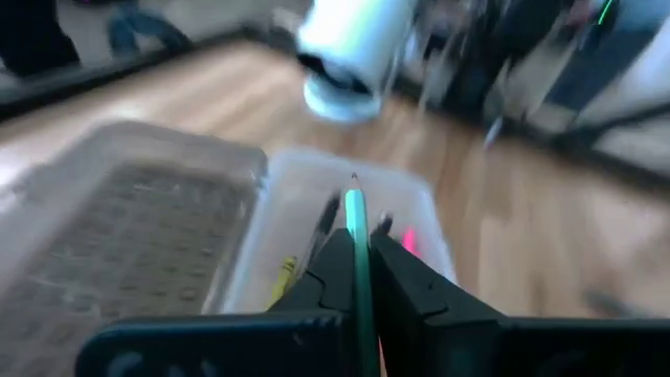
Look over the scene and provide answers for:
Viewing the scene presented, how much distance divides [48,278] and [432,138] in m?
0.405

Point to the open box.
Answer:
[313,209]

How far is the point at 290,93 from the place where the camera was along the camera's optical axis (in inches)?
17.65

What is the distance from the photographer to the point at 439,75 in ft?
1.651

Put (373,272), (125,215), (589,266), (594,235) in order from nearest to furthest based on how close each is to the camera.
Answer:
(373,272) < (125,215) < (589,266) < (594,235)

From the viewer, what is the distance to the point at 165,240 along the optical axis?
22.5cm

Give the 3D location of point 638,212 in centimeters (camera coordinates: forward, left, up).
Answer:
(43.3, -38.8, -2.6)

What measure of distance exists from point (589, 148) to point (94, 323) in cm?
62.2

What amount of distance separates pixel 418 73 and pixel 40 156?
509 millimetres

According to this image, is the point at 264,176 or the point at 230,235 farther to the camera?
the point at 264,176

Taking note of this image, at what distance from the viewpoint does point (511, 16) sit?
1.299ft

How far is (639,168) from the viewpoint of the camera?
508 mm

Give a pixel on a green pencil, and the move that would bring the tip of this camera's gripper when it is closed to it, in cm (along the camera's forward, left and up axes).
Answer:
[357, 236], offset (-1.2, 0.4, 0.6)

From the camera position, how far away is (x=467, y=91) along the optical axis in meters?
0.484

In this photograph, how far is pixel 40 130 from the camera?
0.282 metres

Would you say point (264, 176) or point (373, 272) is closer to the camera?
point (373, 272)

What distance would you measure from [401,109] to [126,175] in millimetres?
364

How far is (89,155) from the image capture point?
273 millimetres

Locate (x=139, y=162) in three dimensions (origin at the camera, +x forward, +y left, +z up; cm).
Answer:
(28.1, 16.5, 2.4)
